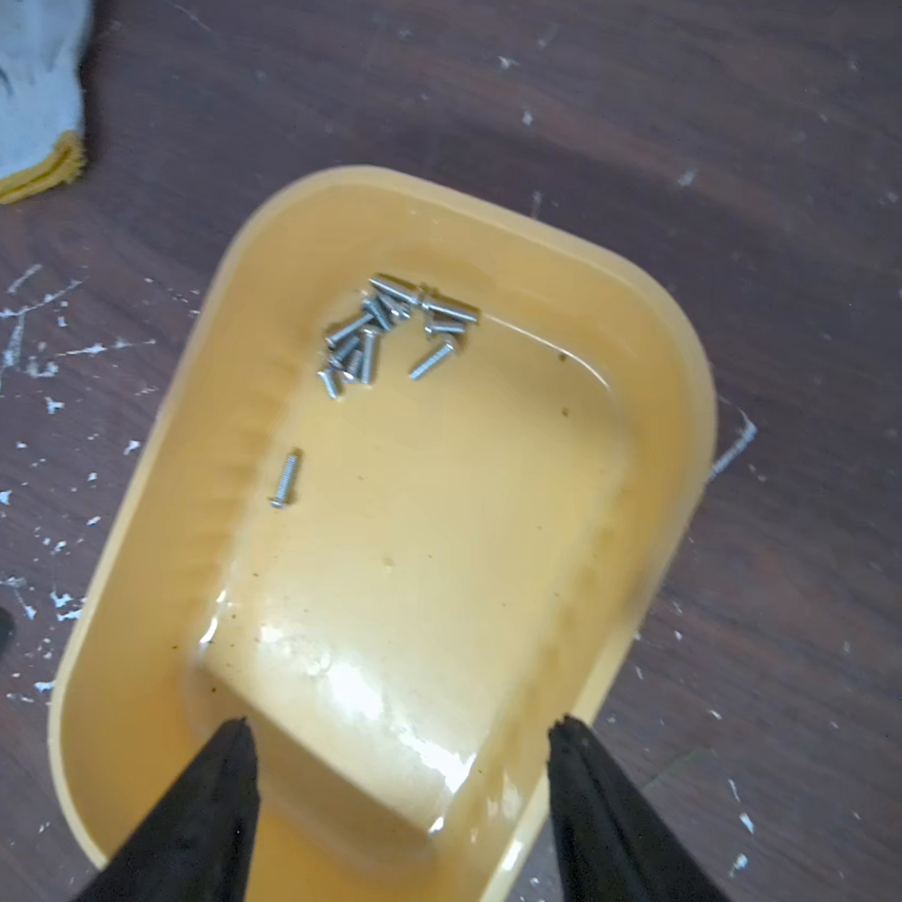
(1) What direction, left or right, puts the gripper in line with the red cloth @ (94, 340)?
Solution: no red cloth in view
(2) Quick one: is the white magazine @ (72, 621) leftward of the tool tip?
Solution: white magazine not found
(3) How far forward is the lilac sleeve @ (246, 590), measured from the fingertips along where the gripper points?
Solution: can't see any lilac sleeve
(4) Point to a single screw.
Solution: (287, 478)
